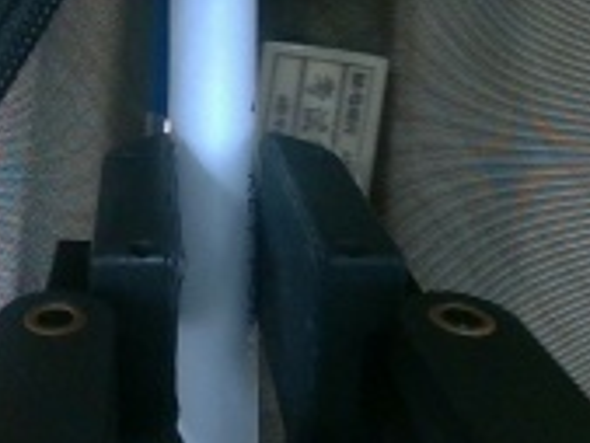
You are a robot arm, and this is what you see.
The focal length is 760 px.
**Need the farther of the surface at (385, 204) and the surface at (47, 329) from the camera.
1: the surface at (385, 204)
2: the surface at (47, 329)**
1

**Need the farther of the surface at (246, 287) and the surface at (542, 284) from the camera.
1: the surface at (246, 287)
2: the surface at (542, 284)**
2

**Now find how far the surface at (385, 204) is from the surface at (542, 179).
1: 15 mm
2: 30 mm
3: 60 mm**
2

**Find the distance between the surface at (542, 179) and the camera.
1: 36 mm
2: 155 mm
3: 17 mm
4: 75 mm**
2

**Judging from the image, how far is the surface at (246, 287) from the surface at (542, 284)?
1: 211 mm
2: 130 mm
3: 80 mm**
3

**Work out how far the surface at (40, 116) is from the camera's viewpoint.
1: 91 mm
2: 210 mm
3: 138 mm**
3

